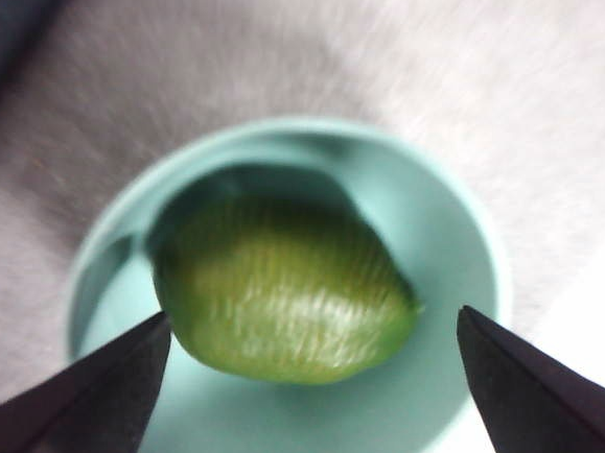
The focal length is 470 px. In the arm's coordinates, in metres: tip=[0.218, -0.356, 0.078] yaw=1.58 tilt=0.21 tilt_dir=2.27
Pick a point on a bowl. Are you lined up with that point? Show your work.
Bowl: at (397, 408)
Going straight down, the gripper lands at: (311, 299)
Gap right in the picture ≈ 0.030 m
Gap up in the picture ≈ -0.045 m
Picture right, in the arm's axes = (cos(yaw), sin(yaw)) = (cos(1.58), sin(1.58)) = (-0.009, 1.000)
Picture up, in the arm's axes = (-sin(yaw), cos(yaw)) = (-1.000, -0.009)
Move = gap right × picture right + gap up × picture up = 0.030 × (-0.009, 1.000) + (-0.045) × (-1.000, -0.009) = (0.045, 0.030) m
New position = tip + move = (0.218, -0.356) + (0.045, 0.030) = (0.263, -0.326) m
Distance to move = √(0.045² + 0.030²) = 0.054 m
Lined up (within 0.02 m)? 0.054 ≥ 0.02, so no
